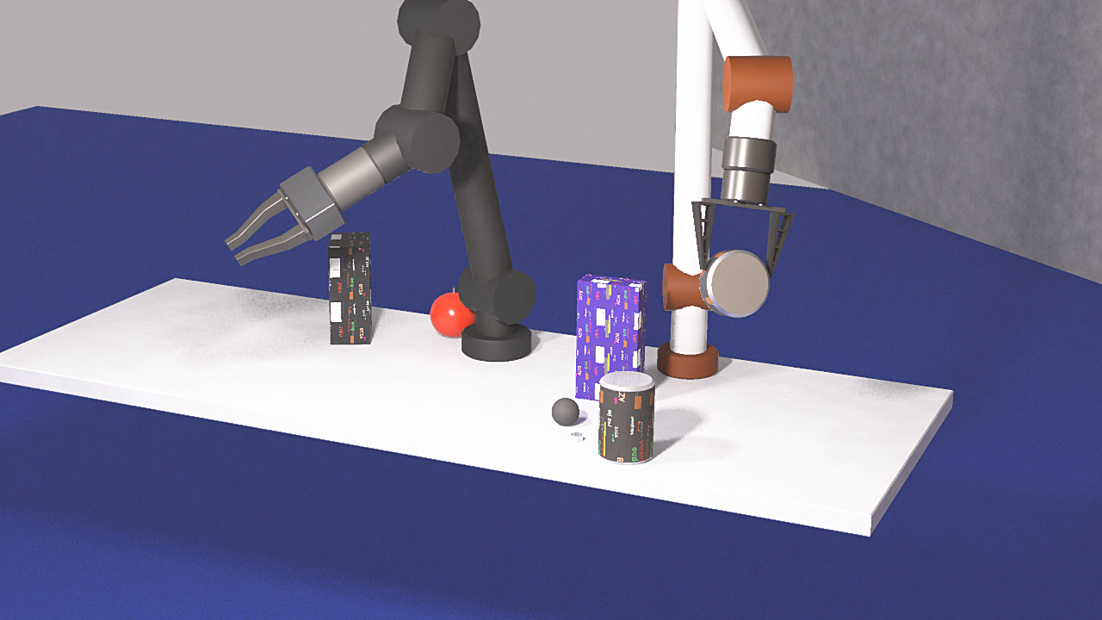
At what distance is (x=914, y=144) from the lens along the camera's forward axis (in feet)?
21.687

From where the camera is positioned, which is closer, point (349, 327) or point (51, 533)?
point (349, 327)

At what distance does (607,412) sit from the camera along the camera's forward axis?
2375 mm

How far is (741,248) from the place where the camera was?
6221mm

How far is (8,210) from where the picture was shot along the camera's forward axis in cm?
659.2

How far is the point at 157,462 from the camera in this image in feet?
13.979

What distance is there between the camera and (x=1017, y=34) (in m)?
6.058

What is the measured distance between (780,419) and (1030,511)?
1700 mm

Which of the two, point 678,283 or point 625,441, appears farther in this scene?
point 678,283

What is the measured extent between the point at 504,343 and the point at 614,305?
269mm

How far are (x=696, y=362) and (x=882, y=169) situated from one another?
425.6cm

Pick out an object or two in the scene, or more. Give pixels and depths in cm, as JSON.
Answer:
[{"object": "box", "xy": [349, 288], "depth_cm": 283.6}]

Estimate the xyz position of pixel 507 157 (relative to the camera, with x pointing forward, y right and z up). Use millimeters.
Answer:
(7600, -184, 647)

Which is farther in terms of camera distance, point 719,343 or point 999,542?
point 719,343

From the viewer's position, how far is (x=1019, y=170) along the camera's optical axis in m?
6.130

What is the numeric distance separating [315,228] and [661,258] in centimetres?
365.9

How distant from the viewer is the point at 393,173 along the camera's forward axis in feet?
8.222

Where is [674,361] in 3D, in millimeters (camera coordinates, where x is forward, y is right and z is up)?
(2719, 187, -78)
